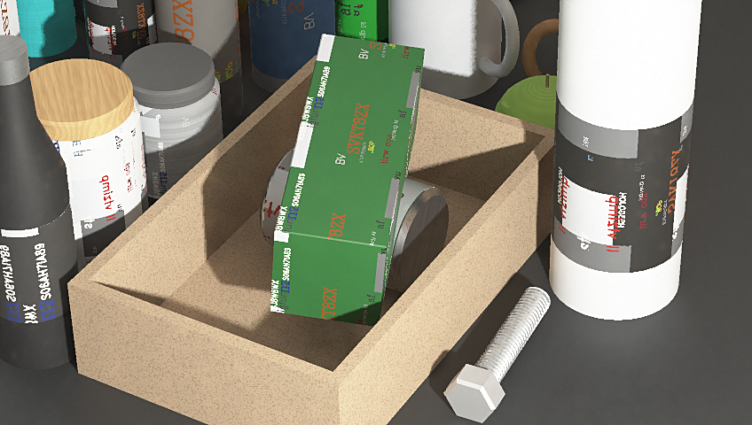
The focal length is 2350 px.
The distance of the surface at (8, 384) from the jar near (175, 110) is about 0.23m.
In this image, the depth of the mug near (457, 42) is roughly 1.74m.
In camera coordinates, the jar near (175, 110) has a depth of 1.63m.
